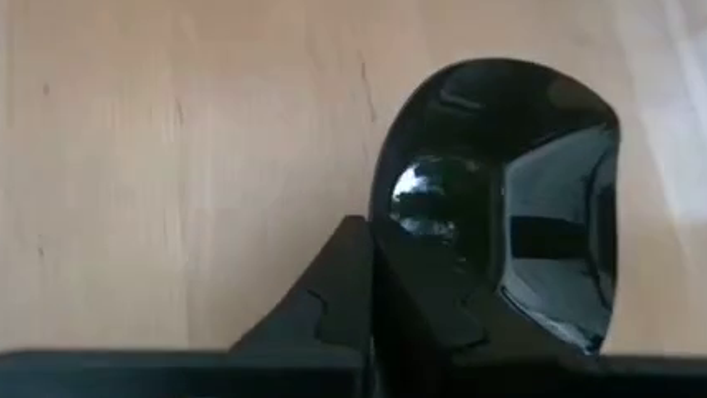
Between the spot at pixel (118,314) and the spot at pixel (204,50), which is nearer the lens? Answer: the spot at pixel (118,314)
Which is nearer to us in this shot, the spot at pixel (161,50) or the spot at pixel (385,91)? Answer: the spot at pixel (161,50)
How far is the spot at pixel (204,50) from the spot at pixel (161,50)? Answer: 0.5 inches
